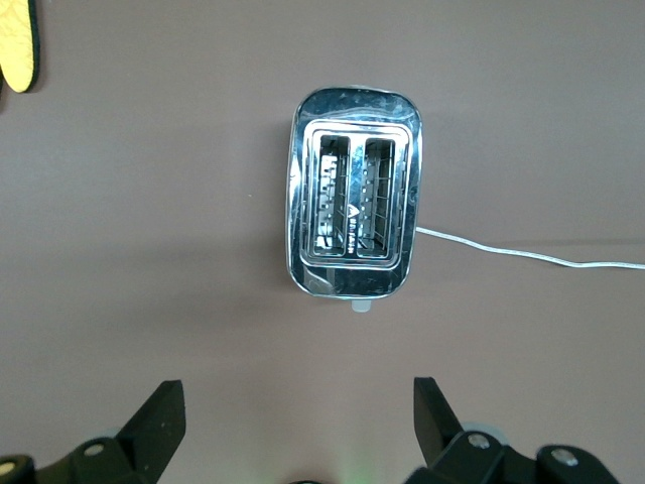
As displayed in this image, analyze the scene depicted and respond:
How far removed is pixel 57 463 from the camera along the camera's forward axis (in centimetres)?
10.4

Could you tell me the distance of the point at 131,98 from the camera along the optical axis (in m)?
0.604

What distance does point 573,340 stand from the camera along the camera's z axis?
0.687 metres

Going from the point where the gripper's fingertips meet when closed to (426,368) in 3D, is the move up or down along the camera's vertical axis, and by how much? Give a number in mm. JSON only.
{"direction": "down", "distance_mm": 161}

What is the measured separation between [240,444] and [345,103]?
602mm

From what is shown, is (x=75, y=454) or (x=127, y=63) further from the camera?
(x=127, y=63)

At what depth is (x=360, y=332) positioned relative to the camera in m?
0.672

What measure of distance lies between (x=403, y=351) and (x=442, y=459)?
23.73 inches

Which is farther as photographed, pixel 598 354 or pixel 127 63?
pixel 598 354

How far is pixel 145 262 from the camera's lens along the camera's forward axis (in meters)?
0.641

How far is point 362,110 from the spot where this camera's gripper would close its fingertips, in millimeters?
349

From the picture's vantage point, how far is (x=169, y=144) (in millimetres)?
616

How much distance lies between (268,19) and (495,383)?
2.360 ft

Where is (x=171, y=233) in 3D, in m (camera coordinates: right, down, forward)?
(-0.250, -0.017, 0.636)

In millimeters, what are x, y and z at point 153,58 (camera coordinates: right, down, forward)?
(-264, -285, 597)

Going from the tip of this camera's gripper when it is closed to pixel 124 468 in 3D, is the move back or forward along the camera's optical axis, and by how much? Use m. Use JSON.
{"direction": "back", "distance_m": 0.067}

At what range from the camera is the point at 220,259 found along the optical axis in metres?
0.645

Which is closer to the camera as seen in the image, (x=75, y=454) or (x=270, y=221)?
(x=75, y=454)

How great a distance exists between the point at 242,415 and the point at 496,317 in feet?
1.568

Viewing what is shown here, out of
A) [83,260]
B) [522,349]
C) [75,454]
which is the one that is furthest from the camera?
[522,349]

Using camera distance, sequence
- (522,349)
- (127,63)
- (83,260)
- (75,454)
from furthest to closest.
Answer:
(522,349) → (83,260) → (127,63) → (75,454)

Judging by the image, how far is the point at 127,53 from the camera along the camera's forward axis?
59.5 centimetres

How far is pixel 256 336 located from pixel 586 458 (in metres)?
0.610

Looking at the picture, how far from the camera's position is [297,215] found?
460mm

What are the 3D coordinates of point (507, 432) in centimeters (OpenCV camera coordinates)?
(33.5, 34.6, 70.9)

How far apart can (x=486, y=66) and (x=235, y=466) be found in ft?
2.645

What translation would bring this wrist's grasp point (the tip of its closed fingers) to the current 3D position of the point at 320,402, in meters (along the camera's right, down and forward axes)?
(0.004, 0.222, 0.524)
